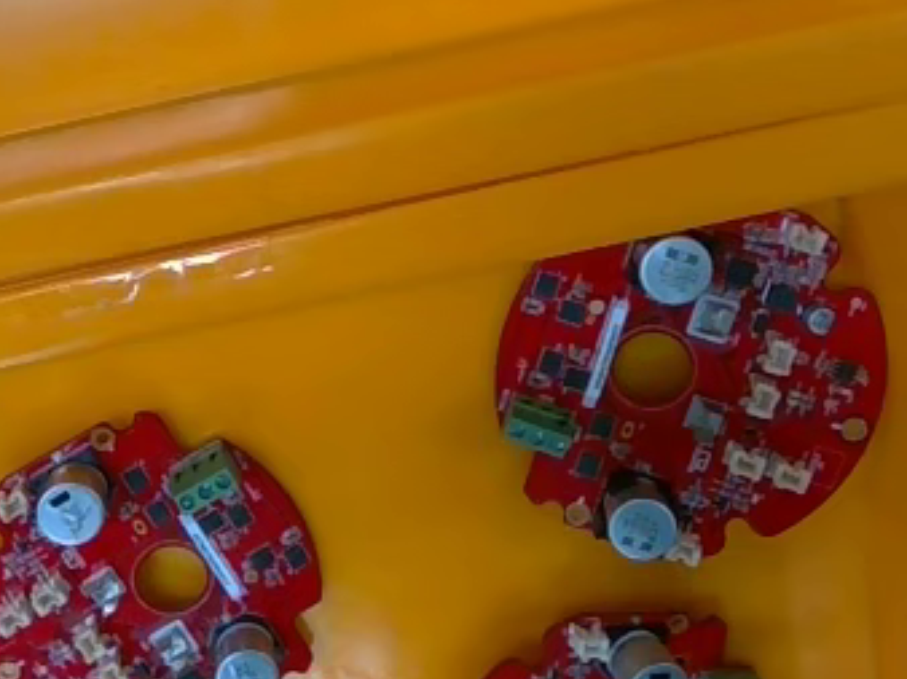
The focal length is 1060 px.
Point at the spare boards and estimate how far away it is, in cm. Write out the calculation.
Position in the image: (650, 377)
Edges: (503, 431), (883, 359)
Span in pixels = √((883 - 503)² + (431 - 359)²) = 387 px
Real span ≈ 9.1 cm
Distance = focal length · real span / span in pixels = 1060 · 9.1 / 387 = 24.9 cm
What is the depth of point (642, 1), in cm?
23.9
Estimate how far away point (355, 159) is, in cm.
18.8
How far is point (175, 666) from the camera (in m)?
0.281
